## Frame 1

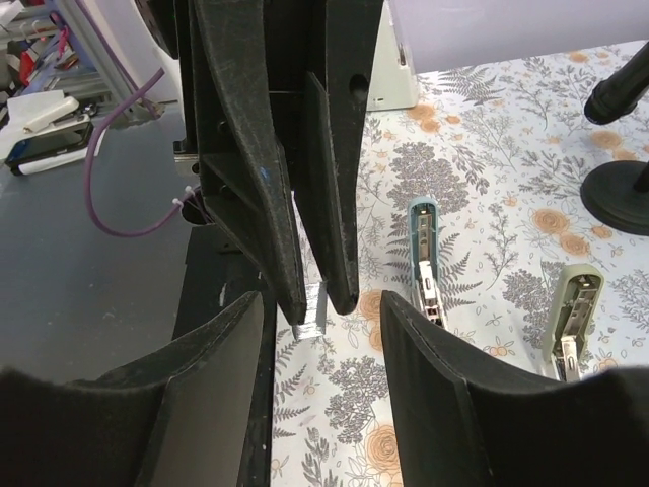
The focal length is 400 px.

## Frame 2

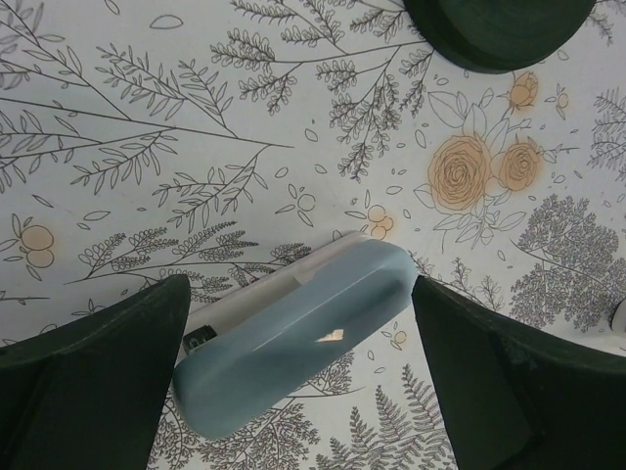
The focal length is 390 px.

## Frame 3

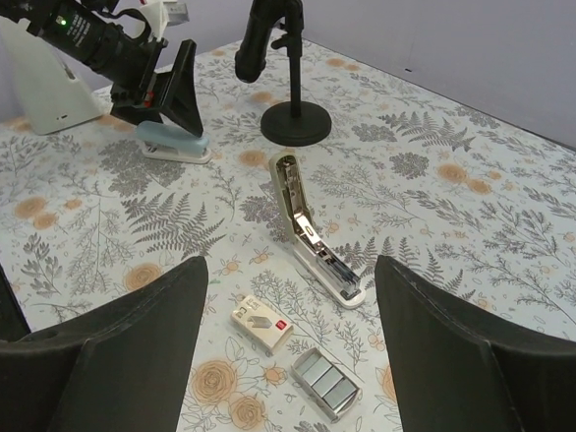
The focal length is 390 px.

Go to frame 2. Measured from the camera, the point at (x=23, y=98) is 130 mm away.
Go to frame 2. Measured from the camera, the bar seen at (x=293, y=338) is 137 mm away.
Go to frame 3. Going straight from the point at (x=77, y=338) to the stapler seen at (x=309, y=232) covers 351 mm.
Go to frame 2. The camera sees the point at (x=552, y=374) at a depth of 67 mm.
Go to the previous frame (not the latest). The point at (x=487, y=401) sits 90 mm from the camera.
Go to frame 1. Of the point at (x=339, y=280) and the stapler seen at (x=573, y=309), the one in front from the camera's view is the point at (x=339, y=280).
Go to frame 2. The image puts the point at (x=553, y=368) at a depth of 66 mm.
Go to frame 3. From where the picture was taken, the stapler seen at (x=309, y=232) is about 416 mm away.
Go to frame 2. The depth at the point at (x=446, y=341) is 115 mm.
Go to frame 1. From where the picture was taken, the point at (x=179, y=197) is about 608 mm away.
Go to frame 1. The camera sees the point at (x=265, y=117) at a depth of 130 mm.
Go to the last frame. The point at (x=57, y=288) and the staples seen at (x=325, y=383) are 303 mm apart.
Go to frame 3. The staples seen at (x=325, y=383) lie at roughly 329 mm from the camera.
